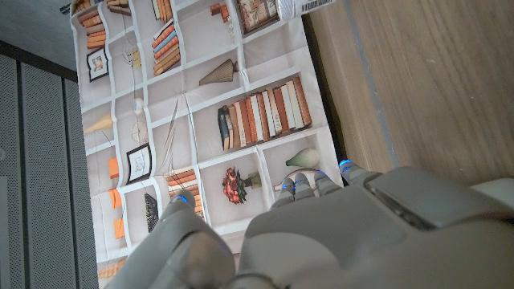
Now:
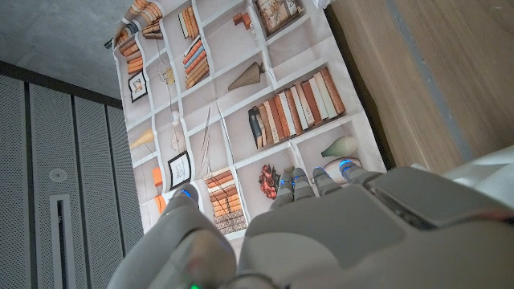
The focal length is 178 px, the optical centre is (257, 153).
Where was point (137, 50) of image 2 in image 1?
[100, 22]
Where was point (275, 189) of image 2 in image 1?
[237, 194]
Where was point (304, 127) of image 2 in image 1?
[272, 134]
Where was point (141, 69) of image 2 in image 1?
[103, 45]
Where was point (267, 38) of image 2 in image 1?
[244, 35]
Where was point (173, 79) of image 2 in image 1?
[139, 62]
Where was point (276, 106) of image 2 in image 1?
[247, 109]
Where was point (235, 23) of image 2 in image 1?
[212, 13]
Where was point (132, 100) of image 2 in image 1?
[91, 79]
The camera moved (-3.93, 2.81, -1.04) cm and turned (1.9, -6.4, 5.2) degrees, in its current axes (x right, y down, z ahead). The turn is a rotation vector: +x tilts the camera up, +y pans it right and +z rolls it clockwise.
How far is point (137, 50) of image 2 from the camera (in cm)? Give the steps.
Same point in image 1: (100, 22)
Lens distortion: small, but non-square pixels can throw off triangulation
Depth by eye ≈ 77.1 cm
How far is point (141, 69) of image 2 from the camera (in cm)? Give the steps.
Same point in image 1: (103, 45)
Lens distortion: small, but non-square pixels can throw off triangulation
Depth by eye ≈ 76.0 cm
